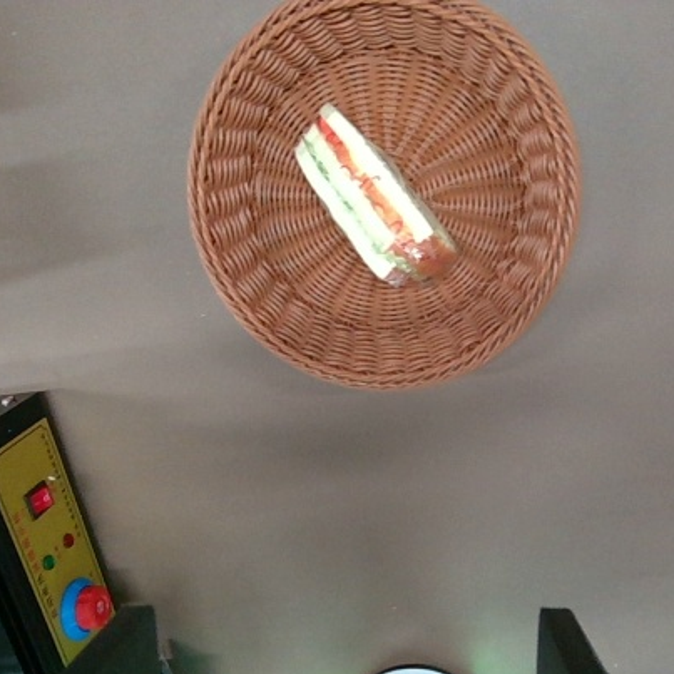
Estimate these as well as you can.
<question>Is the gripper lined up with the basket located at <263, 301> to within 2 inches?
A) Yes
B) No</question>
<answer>B) No</answer>
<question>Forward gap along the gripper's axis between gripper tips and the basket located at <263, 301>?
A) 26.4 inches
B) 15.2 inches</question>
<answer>B) 15.2 inches</answer>
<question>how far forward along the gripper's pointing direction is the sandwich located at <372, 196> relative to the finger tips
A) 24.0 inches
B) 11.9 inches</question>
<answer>B) 11.9 inches</answer>
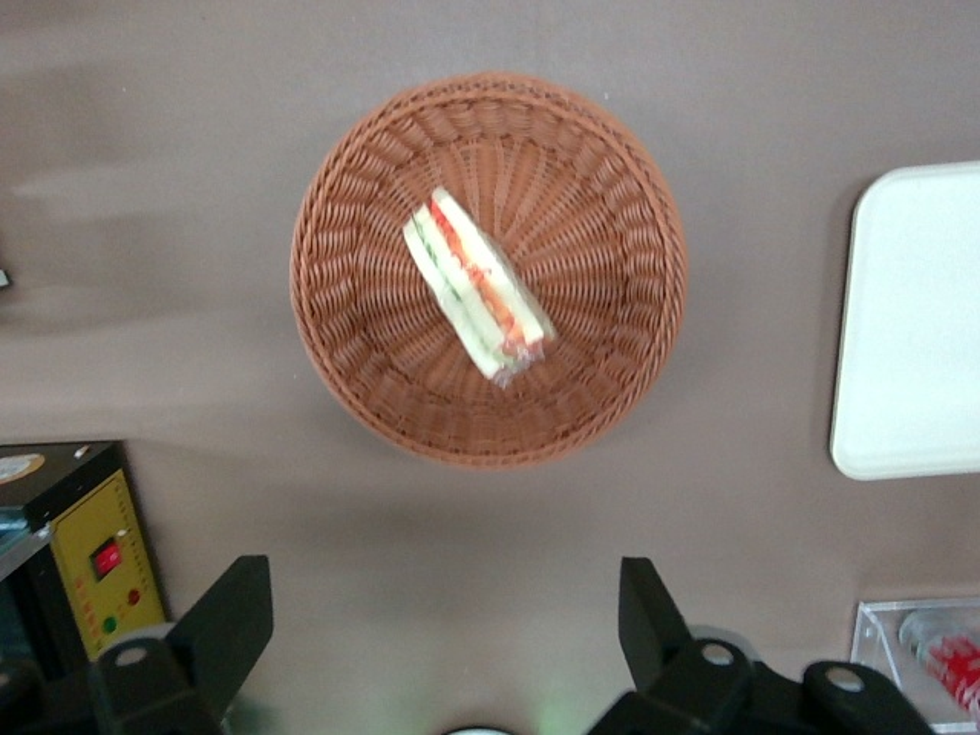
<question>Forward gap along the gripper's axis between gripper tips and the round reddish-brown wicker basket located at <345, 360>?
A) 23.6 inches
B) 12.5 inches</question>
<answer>B) 12.5 inches</answer>
